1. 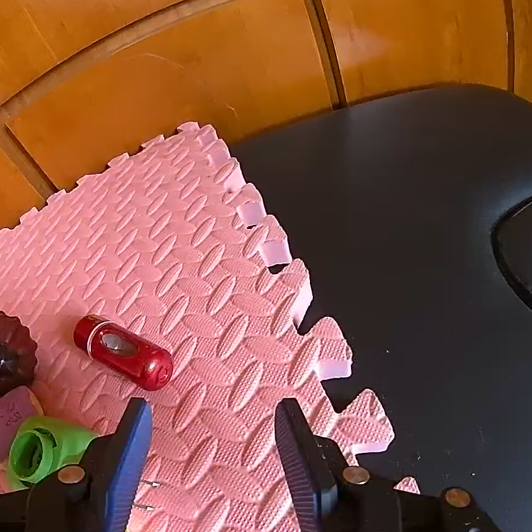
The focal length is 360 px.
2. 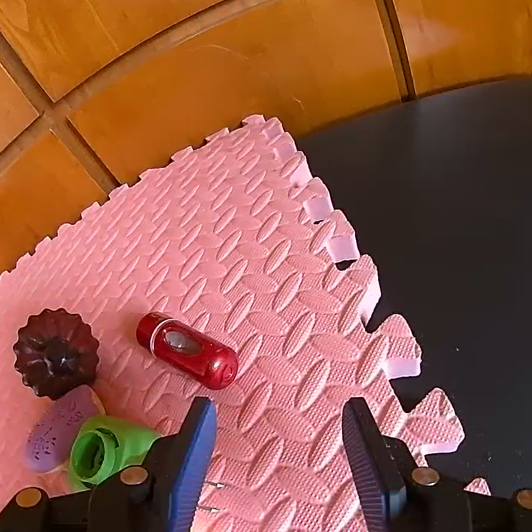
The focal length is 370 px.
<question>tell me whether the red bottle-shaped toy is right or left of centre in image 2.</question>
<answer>left</answer>
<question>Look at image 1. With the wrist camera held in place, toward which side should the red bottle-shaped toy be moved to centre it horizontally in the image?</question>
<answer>right</answer>
